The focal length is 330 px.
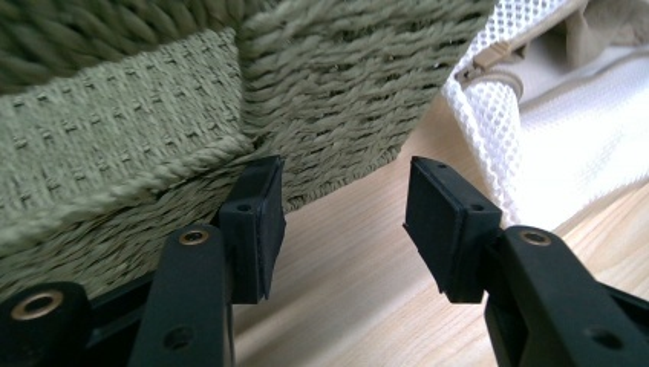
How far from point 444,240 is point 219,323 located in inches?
2.19

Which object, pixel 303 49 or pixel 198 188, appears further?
pixel 198 188

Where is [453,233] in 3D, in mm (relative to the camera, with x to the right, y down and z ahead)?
(30, 12, 77)

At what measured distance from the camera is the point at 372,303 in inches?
5.38

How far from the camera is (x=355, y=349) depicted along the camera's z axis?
127mm

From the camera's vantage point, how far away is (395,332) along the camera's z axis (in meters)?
0.13

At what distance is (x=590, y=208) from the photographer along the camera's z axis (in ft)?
0.58

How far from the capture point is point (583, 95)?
8.38 inches

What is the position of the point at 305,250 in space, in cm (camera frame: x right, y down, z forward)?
(-0.8, 2.9, 14.3)

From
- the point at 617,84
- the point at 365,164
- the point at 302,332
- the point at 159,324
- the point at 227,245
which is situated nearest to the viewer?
the point at 159,324

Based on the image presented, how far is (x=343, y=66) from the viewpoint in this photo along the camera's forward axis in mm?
90

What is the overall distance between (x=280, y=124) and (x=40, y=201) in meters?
0.11

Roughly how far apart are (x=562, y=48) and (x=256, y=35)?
0.26 meters

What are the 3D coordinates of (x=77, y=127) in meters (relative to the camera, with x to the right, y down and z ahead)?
(-0.115, -0.026, 0.154)

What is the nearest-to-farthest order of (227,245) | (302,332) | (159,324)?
(159,324)
(227,245)
(302,332)

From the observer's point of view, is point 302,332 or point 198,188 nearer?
point 198,188

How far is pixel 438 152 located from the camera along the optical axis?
181mm

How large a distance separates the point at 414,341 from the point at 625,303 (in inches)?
3.27

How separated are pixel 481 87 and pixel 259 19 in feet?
0.41

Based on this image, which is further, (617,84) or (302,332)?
(617,84)

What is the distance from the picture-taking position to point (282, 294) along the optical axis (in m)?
0.13

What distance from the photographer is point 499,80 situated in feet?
0.51

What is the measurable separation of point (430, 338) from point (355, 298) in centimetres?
3.4
